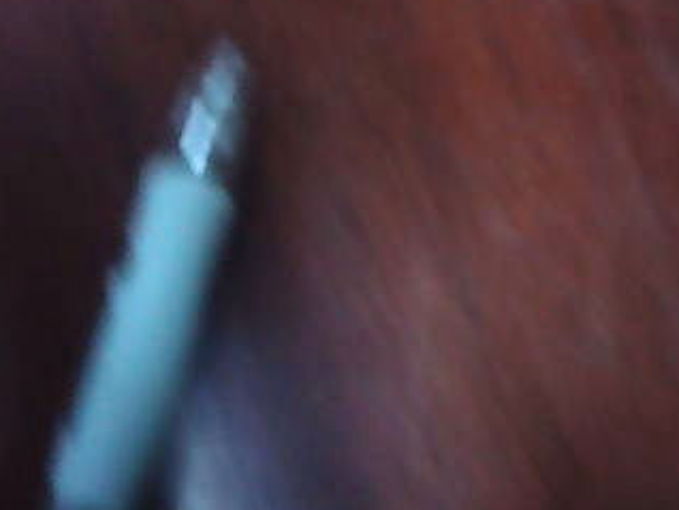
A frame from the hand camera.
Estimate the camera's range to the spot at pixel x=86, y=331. Approximately 11.7 cm
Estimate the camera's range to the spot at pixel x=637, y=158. Approximately 13.4 cm
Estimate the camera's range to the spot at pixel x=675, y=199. Approximately 13.5 cm
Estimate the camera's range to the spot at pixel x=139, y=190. Approximately 11.9 cm
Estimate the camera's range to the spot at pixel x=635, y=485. Approximately 13.0 cm
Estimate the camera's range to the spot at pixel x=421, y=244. Approximately 12.7 cm
